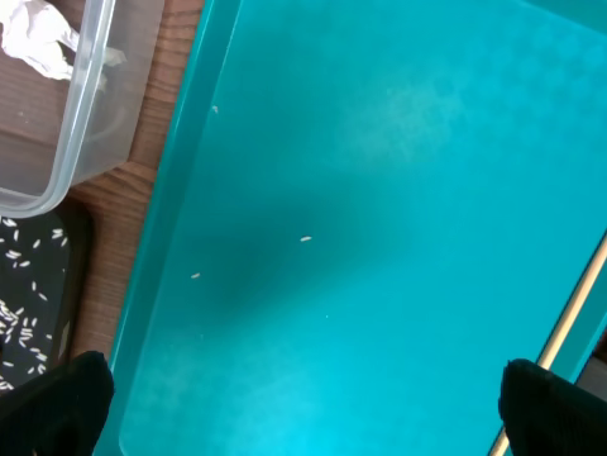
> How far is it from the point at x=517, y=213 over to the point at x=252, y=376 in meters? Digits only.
0.208
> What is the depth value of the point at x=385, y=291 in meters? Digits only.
0.273
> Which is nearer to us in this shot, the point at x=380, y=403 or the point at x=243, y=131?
point at x=243, y=131
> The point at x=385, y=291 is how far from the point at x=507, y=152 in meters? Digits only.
0.117
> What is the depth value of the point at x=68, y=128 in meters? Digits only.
0.153
